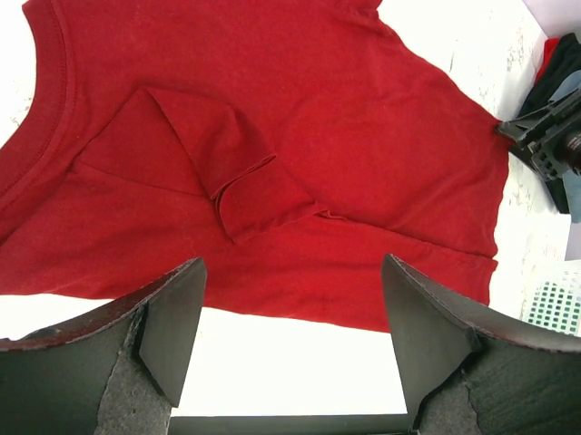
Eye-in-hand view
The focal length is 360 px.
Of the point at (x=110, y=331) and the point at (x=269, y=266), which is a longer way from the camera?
point at (x=269, y=266)
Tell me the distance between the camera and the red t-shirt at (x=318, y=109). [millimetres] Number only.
374
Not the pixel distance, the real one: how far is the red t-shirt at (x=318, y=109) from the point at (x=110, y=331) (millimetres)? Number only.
337
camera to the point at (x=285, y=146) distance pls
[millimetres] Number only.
354
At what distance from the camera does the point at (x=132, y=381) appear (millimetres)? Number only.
81
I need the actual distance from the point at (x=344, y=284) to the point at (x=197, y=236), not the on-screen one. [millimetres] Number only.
179
